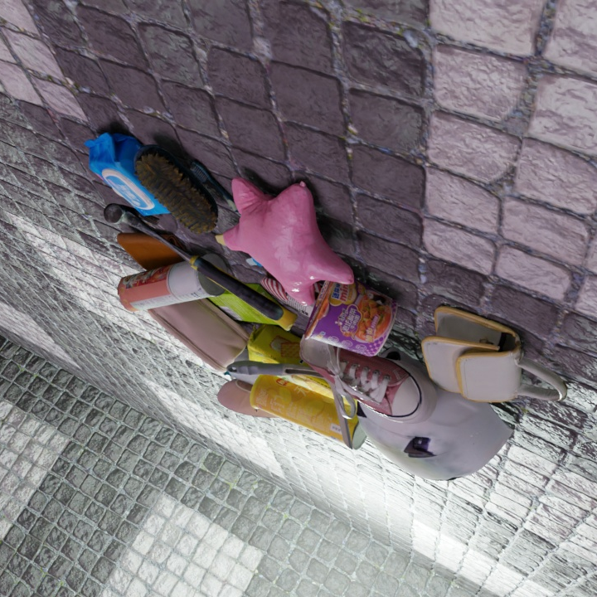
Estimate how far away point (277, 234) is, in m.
0.91
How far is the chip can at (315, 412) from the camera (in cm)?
135.0
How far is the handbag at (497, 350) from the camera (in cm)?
98.6
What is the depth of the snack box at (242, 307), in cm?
133.1
